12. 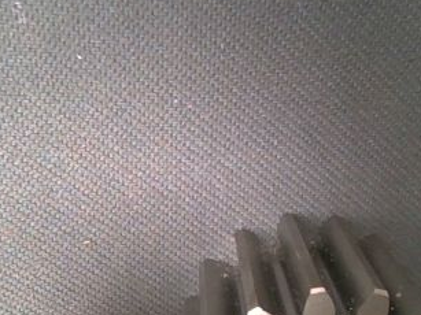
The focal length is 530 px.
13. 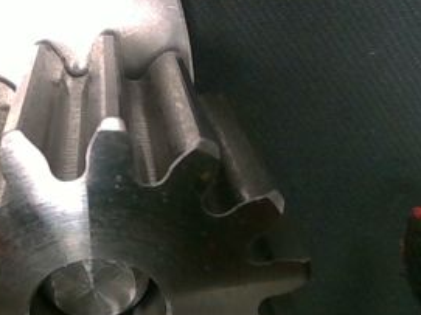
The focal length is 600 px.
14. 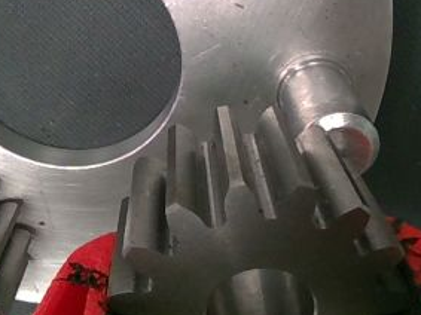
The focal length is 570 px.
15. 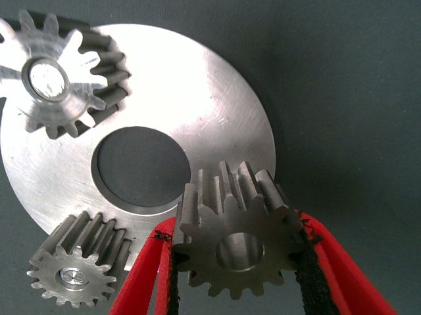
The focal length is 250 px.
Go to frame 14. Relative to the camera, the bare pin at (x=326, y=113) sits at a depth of 0.10m.
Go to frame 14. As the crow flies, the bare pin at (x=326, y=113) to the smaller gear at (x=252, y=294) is 0.03m.
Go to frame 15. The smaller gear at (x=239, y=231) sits 0.08m from the camera.
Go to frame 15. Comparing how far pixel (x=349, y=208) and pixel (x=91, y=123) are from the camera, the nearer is pixel (x=91, y=123).
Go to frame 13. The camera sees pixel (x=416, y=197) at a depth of 0.12m.
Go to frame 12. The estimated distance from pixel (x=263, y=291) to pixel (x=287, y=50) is 0.04m.
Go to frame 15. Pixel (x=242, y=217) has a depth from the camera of 0.07m.
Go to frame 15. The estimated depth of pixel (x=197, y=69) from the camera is 0.11m.
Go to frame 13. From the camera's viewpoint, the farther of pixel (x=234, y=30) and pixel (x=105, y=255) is pixel (x=234, y=30).
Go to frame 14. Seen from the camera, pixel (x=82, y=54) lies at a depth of 0.12m.
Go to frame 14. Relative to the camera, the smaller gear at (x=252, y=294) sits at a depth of 0.09m.
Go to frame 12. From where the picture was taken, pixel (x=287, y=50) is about 0.08m away.
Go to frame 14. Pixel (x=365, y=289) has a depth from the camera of 0.08m.
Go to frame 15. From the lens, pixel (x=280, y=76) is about 0.12m away.
